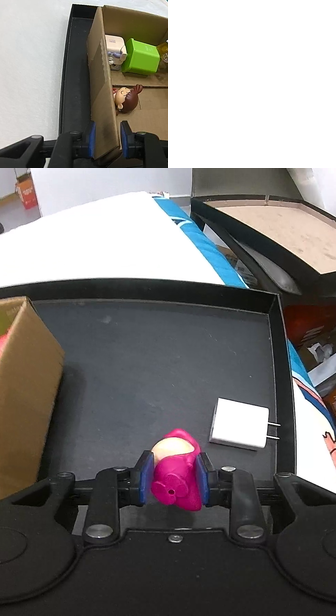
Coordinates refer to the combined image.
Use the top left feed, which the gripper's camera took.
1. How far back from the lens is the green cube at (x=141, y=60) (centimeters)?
Looks like 26.1 cm.
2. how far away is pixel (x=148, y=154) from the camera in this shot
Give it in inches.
Pixel (x=148, y=154) sits about 2.9 in away.
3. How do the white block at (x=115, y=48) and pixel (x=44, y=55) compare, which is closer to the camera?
The closer one is the white block at (x=115, y=48).
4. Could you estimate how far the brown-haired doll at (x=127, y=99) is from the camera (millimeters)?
Looks like 232 mm.
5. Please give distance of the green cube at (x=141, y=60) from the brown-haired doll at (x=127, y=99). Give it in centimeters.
Approximately 7.1 cm.
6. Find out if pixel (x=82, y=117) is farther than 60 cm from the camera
No
